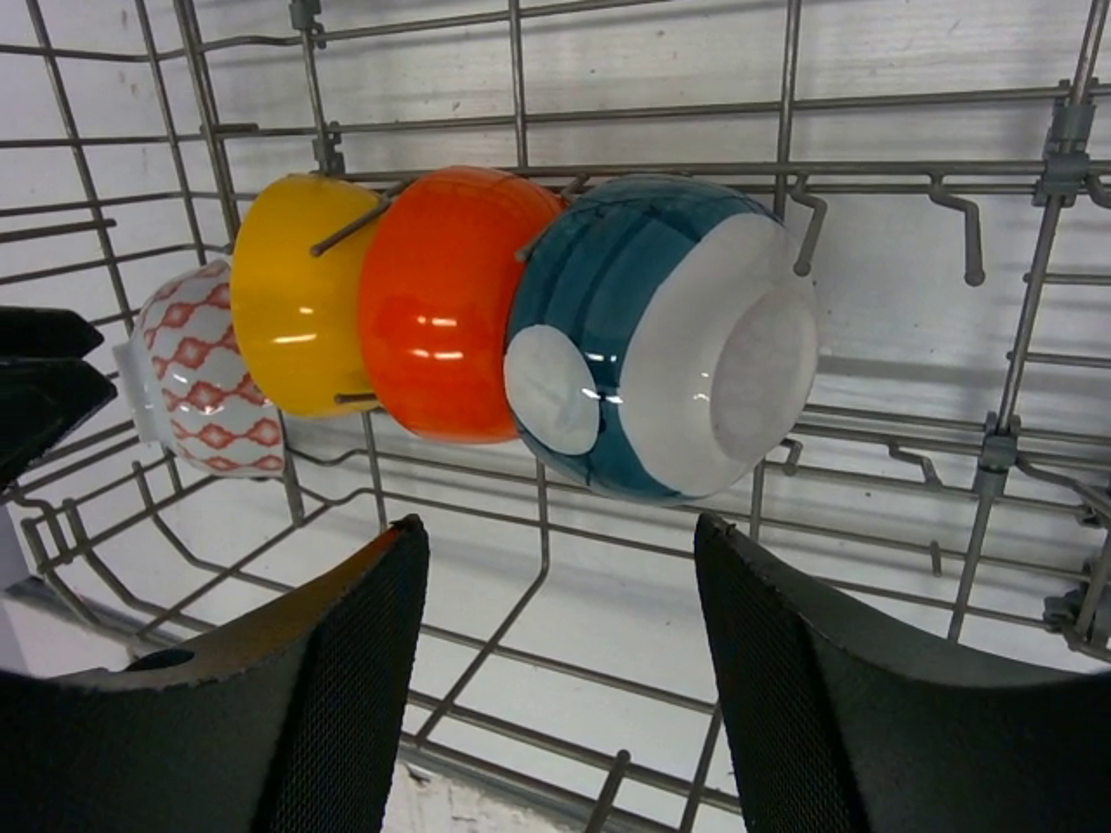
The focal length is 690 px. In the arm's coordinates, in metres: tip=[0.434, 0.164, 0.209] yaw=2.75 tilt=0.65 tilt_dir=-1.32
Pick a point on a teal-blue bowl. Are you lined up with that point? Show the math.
Teal-blue bowl: pixel (660, 339)
Going straight down, the gripper lands at: (642, 428)
Offset right in the image ≈ 0.005 m
Offset up in the image ≈ 0.026 m
Image right, in the arm's axes = (cos(yaw), sin(yaw)) = (cos(2.75), sin(2.75)) = (-0.924, 0.382)
Image up, in the arm's axes = (-sin(yaw), cos(yaw)) = (-0.382, -0.924)
Move = offset right × image right + offset up × image up = 0.005 × (-0.924, 0.382) + 0.026 × (-0.382, -0.924) = (-0.015, -0.022) m
Target = tip + move = (0.434, 0.164) + (-0.015, -0.022) = (0.419, 0.142) m
Distance to move = √((-0.015)² + (-0.022)²) = 0.027 m
Lined up (within 0.02 m)? 0.027 ≥ 0.02, so no
